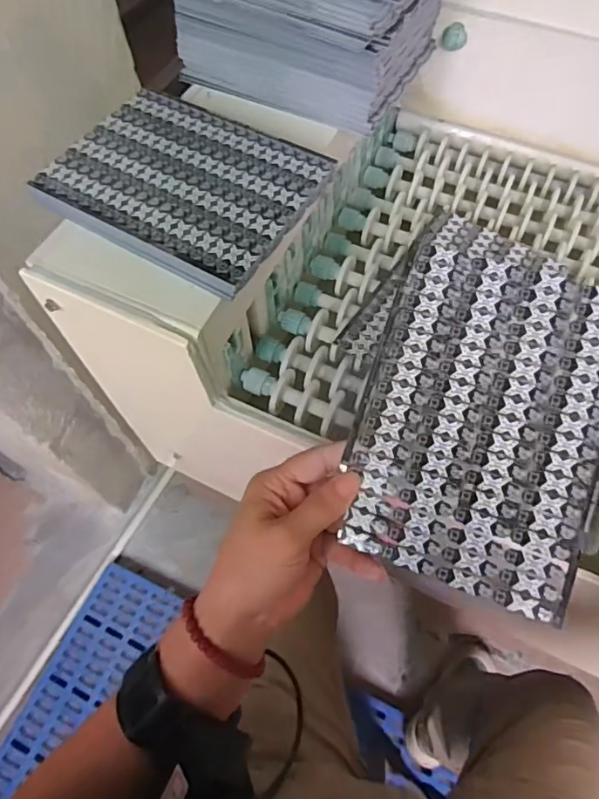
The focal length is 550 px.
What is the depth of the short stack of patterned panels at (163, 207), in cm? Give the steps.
Endpoints: (74, 142), (277, 246)
Actual span ≈ 17.8 cm
Span in the image = √((277 - 74)² + (246 - 142)²) = 228 px
Distance from the camera = focal length · actual span / span in the image = 550 · 17.8 / 228 = 42.9 cm
